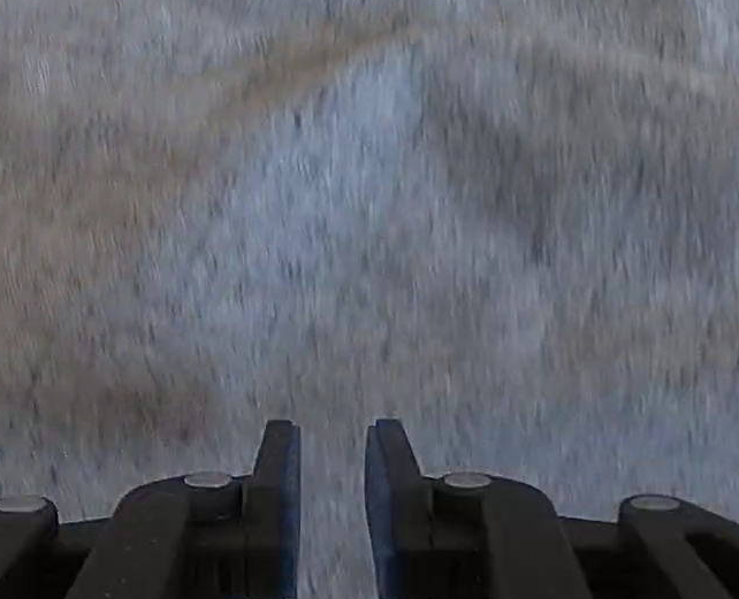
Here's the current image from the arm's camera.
[INFO] the point at (337, 435) distance from the pants at pixel (433, 90) (cm): 8.7
[INFO] the point at (564, 86) distance from the point at (318, 25) (cm): 8.1
[INFO] the point at (320, 152) distance from the point at (522, 230) (cm): 5.2
[INFO] the point at (0, 136) distance from the point at (364, 145) (cm): 11.2
